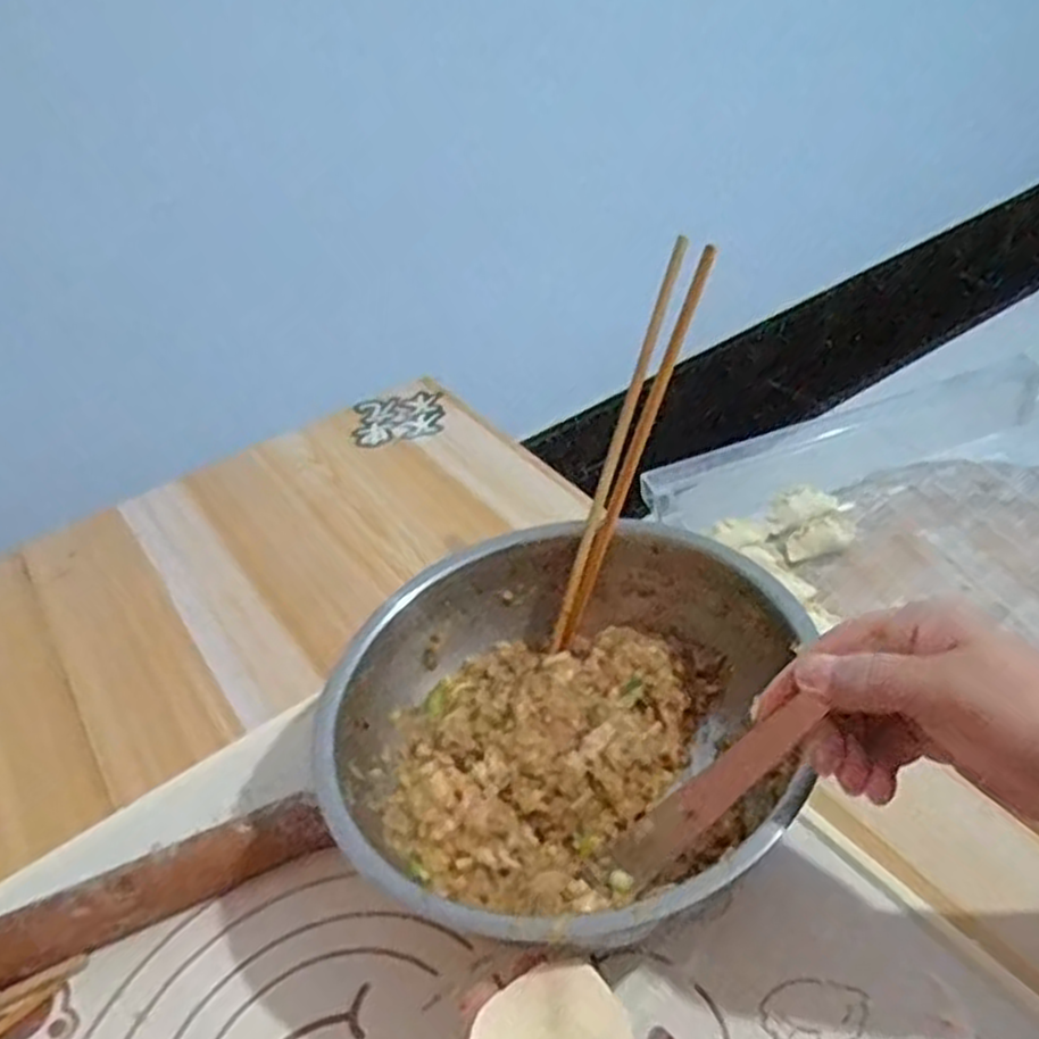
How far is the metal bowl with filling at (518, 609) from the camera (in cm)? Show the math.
Endpoints: (310, 770), (812, 770)
Physical size ≈ 24.3 cm
Size in the image = 812 - 310 = 502 px
Focal length ≈ 910 px
Distance = focal length × physical size / size in the image = 910 × 24.3 / 502 = 44.0 cm
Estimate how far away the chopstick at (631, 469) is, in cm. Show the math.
Endpoints: (706, 246), (558, 650)
Physical size ≈ 23.4 cm
Size in the image = √((706 - 558)² + (650 - 246)²) = 430 px
Distance = focal length × physical size / size in the image = 910 × 23.4 / 430 = 49.5 cm
